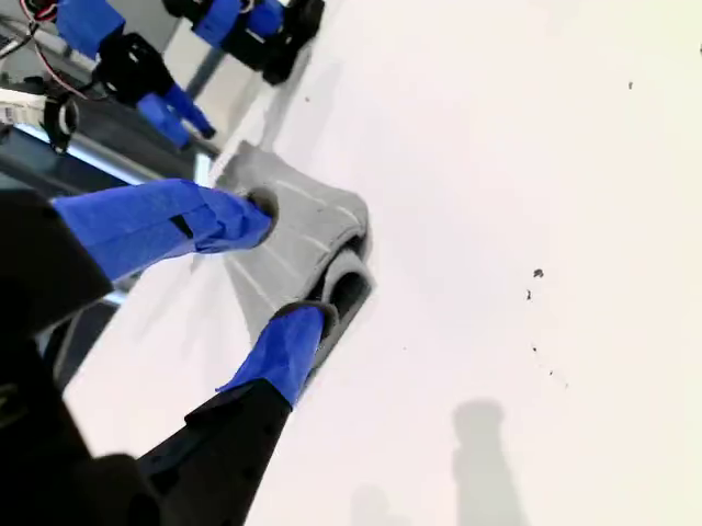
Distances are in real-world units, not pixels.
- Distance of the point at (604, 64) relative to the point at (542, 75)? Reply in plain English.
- Straight line: 2.9 centimeters.
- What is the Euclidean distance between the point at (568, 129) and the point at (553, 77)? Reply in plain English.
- ~3.0 centimeters
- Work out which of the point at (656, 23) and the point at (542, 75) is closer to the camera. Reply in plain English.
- It looks like the point at (656, 23) is nearer.
